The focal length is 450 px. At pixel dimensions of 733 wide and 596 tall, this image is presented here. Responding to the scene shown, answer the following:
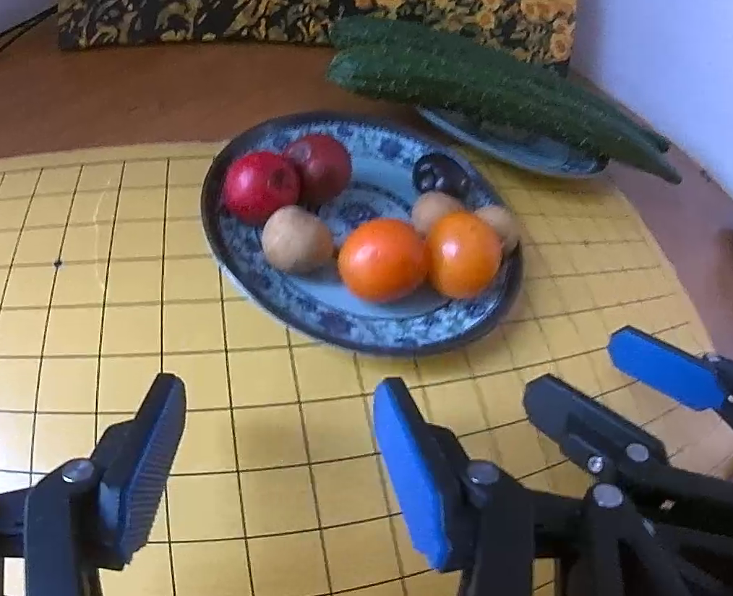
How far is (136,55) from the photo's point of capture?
10.57 inches

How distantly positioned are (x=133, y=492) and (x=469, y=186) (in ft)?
0.688

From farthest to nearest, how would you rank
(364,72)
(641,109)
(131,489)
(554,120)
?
(641,109), (554,120), (364,72), (131,489)

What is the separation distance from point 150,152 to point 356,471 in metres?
0.183

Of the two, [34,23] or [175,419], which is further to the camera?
[34,23]

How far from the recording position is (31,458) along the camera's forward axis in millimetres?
108

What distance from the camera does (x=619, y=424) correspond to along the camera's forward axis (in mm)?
108

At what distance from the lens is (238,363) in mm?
152

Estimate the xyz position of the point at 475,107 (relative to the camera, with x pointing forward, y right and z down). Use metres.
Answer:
(0.239, 0.068, -0.110)

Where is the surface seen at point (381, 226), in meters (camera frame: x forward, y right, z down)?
(0.160, 0.006, -0.026)

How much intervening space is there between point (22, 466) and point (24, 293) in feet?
0.240

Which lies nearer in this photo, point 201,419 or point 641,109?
point 201,419

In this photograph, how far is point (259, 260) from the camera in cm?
17.2

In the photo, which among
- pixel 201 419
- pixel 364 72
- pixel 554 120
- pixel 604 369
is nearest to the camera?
pixel 201 419

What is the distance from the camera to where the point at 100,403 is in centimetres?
12.8

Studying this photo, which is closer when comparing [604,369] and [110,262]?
[110,262]

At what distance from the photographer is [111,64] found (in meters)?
0.255

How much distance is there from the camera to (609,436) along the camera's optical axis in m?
0.110

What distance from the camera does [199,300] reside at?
16.1 cm

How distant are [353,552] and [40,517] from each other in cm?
9.9

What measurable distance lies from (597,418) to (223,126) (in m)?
0.235

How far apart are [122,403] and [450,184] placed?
0.170 metres

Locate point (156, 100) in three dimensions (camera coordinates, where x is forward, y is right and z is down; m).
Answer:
(0.238, -0.130, -0.127)
